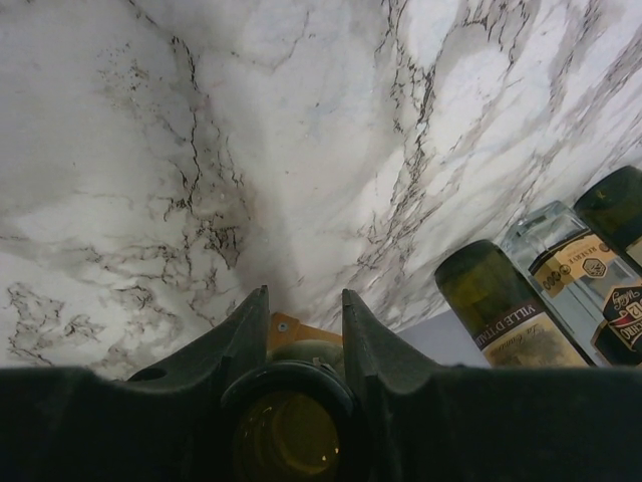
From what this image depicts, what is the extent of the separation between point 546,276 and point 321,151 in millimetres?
299

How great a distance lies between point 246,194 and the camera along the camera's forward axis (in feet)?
0.603

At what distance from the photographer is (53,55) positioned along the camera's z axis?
0.345ft

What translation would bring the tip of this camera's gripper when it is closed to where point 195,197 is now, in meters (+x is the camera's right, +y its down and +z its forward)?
(-0.050, -0.040, 0.022)

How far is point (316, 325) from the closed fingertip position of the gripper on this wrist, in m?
0.233

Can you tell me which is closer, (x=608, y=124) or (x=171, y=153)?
(x=171, y=153)

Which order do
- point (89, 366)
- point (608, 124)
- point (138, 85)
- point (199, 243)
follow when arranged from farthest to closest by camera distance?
1. point (608, 124)
2. point (89, 366)
3. point (199, 243)
4. point (138, 85)

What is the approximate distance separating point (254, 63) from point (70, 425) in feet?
0.413

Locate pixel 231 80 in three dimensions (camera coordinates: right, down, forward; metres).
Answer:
(-0.032, -0.056, 0.135)

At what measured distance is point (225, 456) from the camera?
0.071m

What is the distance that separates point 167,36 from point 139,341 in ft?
0.648

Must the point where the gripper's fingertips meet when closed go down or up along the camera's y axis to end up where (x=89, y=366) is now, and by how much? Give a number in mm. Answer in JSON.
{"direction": "down", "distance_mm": 58}

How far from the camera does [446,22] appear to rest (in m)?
0.155

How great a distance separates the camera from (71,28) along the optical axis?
0.335ft

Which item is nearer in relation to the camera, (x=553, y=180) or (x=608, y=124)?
(x=608, y=124)

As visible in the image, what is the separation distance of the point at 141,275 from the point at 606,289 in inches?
14.68

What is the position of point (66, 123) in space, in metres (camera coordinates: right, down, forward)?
(-0.080, -0.037, 0.121)

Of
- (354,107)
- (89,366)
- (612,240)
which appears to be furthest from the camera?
(612,240)

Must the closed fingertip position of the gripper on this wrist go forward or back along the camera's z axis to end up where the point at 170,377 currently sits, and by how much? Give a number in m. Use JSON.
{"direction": "back", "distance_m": 0.080}

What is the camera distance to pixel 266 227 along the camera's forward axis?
0.213 metres

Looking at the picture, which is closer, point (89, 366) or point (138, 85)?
point (138, 85)

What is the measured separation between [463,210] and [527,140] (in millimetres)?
70

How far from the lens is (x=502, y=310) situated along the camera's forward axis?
34.8 centimetres

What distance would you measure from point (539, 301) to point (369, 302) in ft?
0.504

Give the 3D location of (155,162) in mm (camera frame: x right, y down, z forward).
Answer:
(-63, -31, 147)

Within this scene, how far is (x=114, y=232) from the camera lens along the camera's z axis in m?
0.166

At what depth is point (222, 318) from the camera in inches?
10.83
